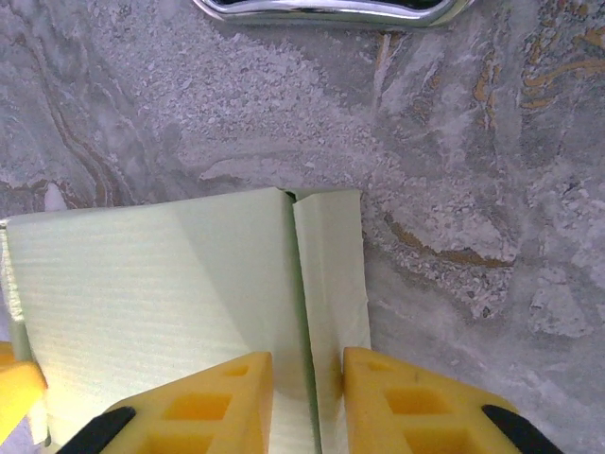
(1) What depth would a depth sensor at the camera report for pixel 566,67? Use cm.
Solution: 9.6 centimeters
(2) How far from the camera would you say pixel 66,218 is? Use cm.
Solution: 13.7 centimeters
(3) What depth does the camera see pixel 587,341 at? Use cm.
Solution: 10.1 centimeters
(4) If you measured straight from pixel 566,67 to pixel 587,341 with a ruler, what would you get? Use cm.
Solution: 7.5 centimeters
(5) Is pixel 430,418 less than 2 centimeters from the camera? Reply YES or NO.
Solution: NO
(6) How distant is pixel 430,418 from pixel 496,234? Use cm.
Solution: 6.7 centimeters
(7) i need the depth for pixel 176,399
Use cm.
Solution: 6.9 centimeters
(8) Pixel 149,270 — depth? Use cm.
Solution: 11.8 centimeters
